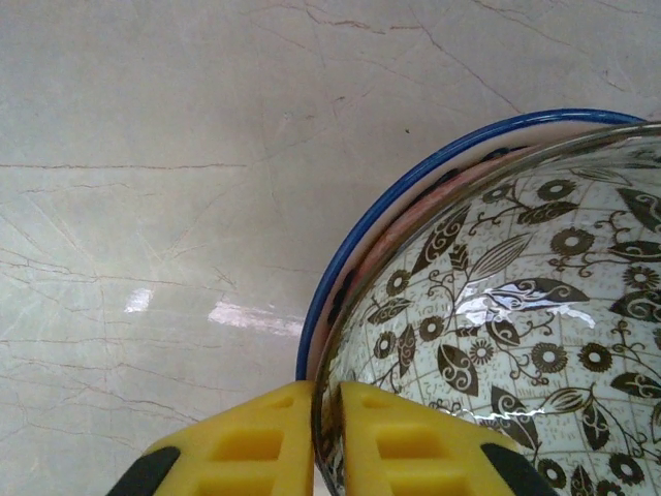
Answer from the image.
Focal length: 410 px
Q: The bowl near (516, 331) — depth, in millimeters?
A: 131 millimeters
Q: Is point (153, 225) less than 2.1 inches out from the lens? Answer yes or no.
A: No
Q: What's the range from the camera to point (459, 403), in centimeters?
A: 13.2 centimeters
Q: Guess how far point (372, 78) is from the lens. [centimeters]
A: 12.8 centimeters
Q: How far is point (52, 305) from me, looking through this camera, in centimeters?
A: 13.3 centimeters
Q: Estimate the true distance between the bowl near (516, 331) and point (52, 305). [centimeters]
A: 15.3 centimeters
